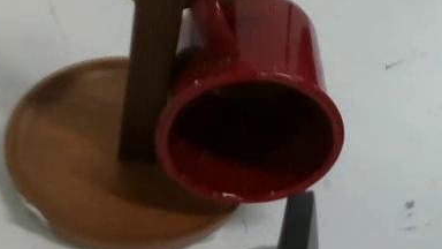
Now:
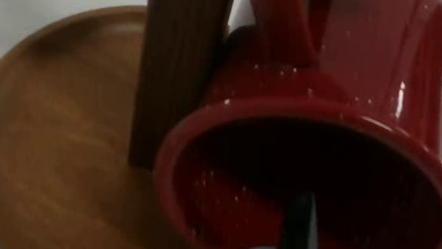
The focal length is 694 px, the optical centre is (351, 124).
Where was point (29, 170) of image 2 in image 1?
[55, 176]
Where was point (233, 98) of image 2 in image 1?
[198, 79]
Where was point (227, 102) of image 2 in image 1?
[196, 81]
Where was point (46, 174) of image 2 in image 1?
[67, 177]
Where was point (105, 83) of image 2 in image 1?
[86, 114]
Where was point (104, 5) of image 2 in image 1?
[62, 66]
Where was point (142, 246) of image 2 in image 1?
[144, 208]
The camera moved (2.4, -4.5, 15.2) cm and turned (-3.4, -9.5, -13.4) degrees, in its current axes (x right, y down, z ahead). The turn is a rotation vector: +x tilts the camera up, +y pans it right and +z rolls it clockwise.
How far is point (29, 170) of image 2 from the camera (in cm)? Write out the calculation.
Match in image 1: (55, 176)
Lens distortion: small
Corrected for the turn = (55, 176) rotated by (3.4, 9.5, 13.4) degrees = (183, 80)
Disparity in x = 183 - 29 = 154 px
Pixels from centre = 183 - 351 = -168 px
Depth = (focal length * move right - pixels from centre * move ahead) / disparity = (694 * 2.4 - (-168) * 15.2) / 154 = (1665.6 - (-2553.6)) / 154 = 4219.2 / 154 = 27.4 cm
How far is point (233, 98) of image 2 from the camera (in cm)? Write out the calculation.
Match in image 1: (198, 79)
Lens distortion: small
Corrected for the turn = (198, 79) rotated by (3.4, 9.5, 13.4) degrees = (333, 19)
Disparity in x = 333 - 233 = 100 px
Pixels from centre = 333 - 351 = -18 px
Depth = (focal length * move right - pixels from centre * move ahead) / disparity = (694 * 2.4 - (-18) * 15.2) / 100 = (1665.6 - (-273.6)) / 100 = 1939.2 / 100 = 19.4 cm
